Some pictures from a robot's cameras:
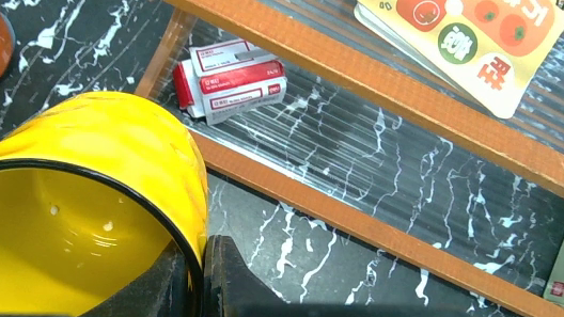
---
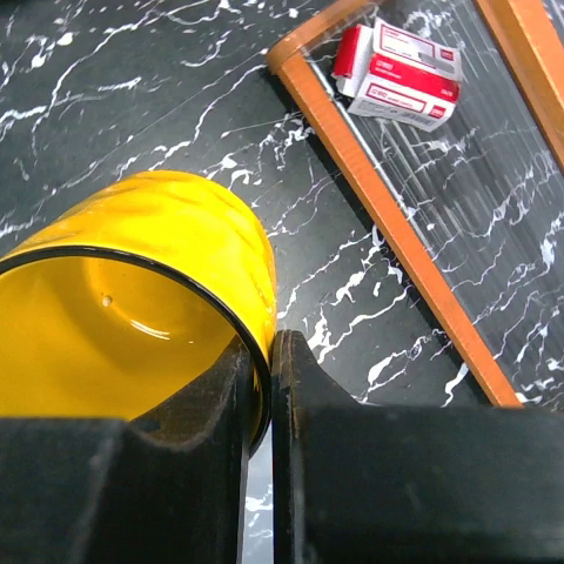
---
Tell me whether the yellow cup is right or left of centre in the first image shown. Left.
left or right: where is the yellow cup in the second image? Left.
